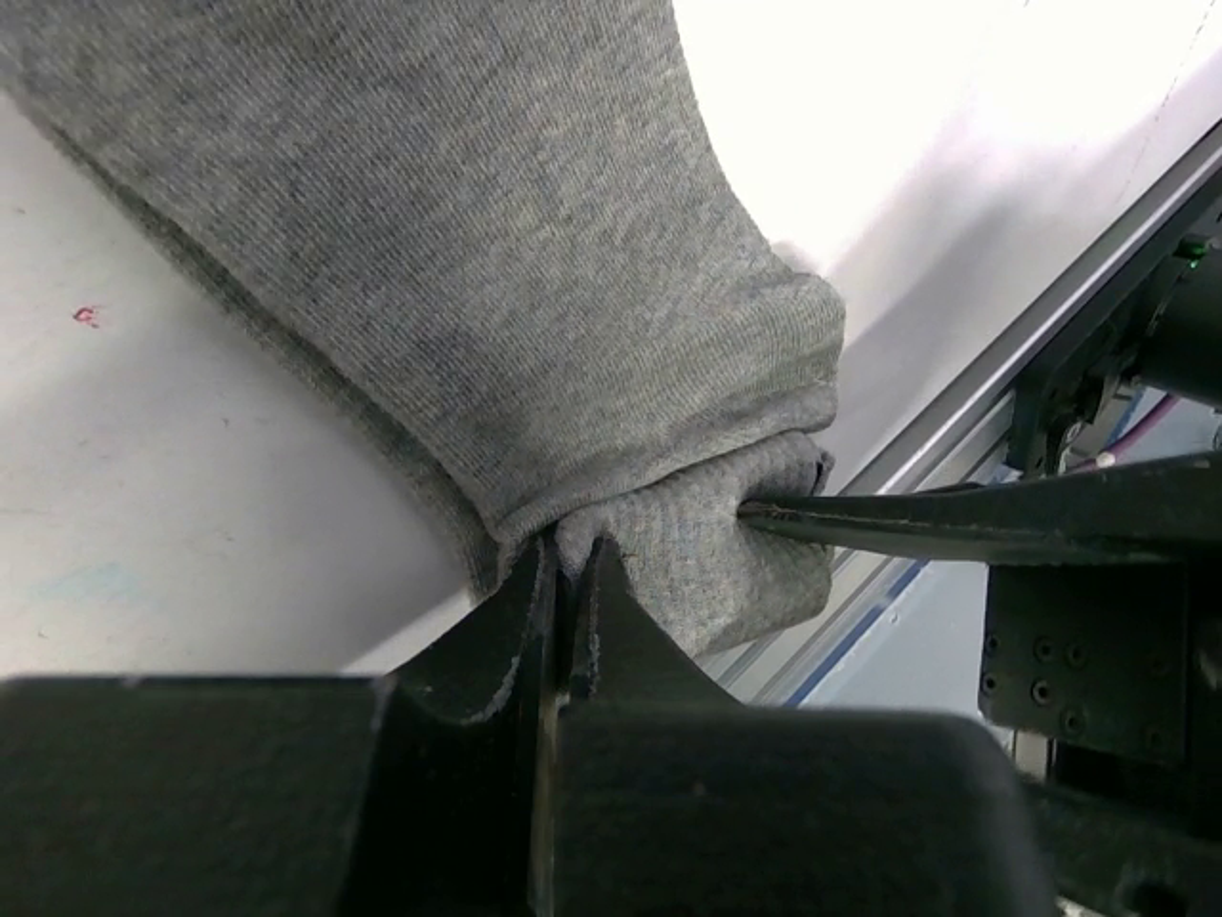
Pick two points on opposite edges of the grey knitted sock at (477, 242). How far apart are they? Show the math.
Actual size ≈ 8.0 cm
Edge pixels: (321, 390), (681, 50)
Apparent size = √((681 − 321)² + (390 − 50)²) = 495 px
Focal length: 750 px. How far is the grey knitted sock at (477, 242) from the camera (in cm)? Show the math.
Distance = focal length × actual size ÷ apparent size = 750 × 8.0 ÷ 495 = 12.1 cm
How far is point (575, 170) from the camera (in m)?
0.122
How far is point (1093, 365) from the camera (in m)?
0.303
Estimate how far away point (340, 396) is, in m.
0.113
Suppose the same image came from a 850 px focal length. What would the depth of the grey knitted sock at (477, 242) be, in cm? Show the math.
Distance = focal length × actual size ÷ apparent size = 850 × 8.0 ÷ 495 = 13.7 cm
